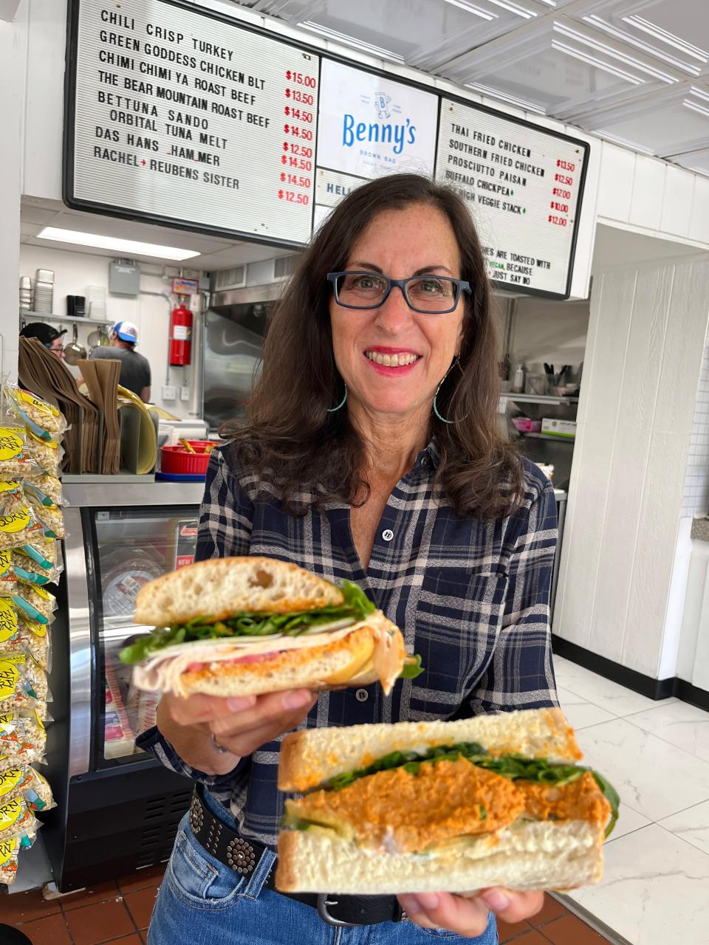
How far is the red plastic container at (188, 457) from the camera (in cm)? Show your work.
Edges: (160, 456), (210, 458)
Actual size ≈ 19.8 cm
Size in the image = √((210 − 160)² + (458 − 456)²) = 50 px
Focal length ≈ 690 px
Depth = focal length × actual size ÷ size in the image = 690 × 19.8 ÷ 50 = 273.2 cm
